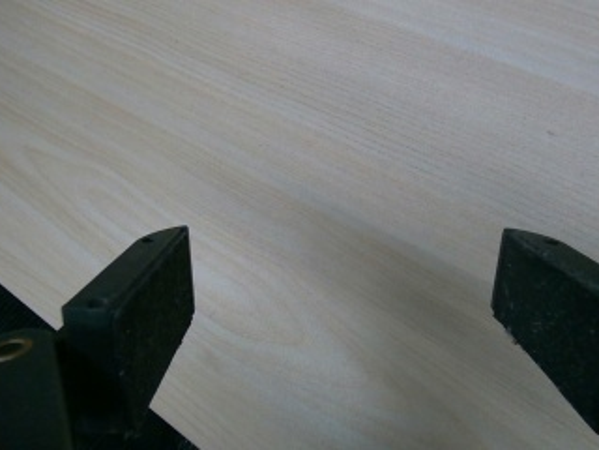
Query: Range to the spot at (349, 340)? Answer in a sentence.
Result: The distance from the camera to the spot at (349, 340) is 0.157 m.
Query: Does the spot at (375, 74) sit beyond the 0.098 m mark from the camera? Reply YES or NO.
Result: YES.
Query: Need the farther of the spot at (453, 75) and the spot at (180, 32) from the camera. Answer in a sentence.
Result: Of the spot at (453, 75) and the spot at (180, 32), the one sitting further away is the spot at (180, 32).
Query: If I drew a straight line from the spot at (349, 340) to the spot at (453, 75), how long would it be? Answer in a sentence.
Result: In the real scene, the spot at (349, 340) and the spot at (453, 75) are separated by 0.110 m, point to point.
Query: What distance is the spot at (204, 374) from the camera at? Answer in a sentence.
Result: Measured from the camera, the spot at (204, 374) is 0.174 m away.
Query: Looking at this photo, what's the depth of the spot at (440, 267)? Tell me briefly.
Result: The camera depth at the spot at (440, 267) is 0.149 m.
